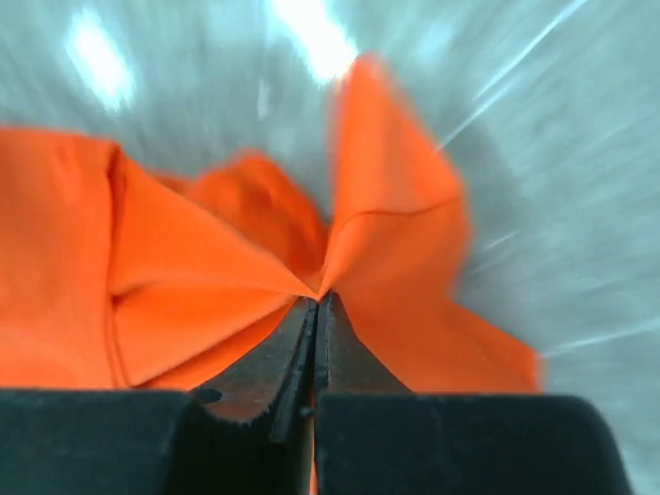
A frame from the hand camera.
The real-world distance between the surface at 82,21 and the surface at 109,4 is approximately 19 mm.
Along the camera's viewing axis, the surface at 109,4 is 292 mm out.
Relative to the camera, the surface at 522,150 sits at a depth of 282 mm.
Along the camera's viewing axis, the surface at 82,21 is 295 mm out.
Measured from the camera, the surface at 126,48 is 295 mm away.
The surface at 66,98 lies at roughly 303 mm from the camera.
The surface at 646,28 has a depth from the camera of 265 mm.
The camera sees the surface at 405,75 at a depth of 282 mm.
